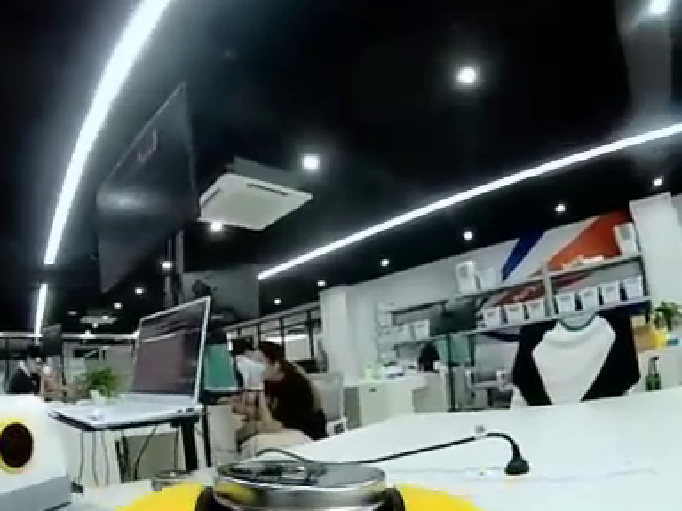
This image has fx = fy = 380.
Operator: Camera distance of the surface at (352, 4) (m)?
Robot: The surface at (352, 4) sits about 1.993 metres away.
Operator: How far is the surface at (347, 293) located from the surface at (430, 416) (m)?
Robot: Just about 4.903 metres.
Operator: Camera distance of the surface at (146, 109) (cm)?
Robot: The surface at (146, 109) sits about 248.9 centimetres away.
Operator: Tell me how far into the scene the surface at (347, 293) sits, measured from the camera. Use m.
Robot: Roughly 5.961 metres from the viewpoint.
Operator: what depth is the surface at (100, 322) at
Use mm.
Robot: It's 5164 millimetres away.
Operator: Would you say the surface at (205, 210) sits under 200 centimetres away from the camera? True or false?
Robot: false
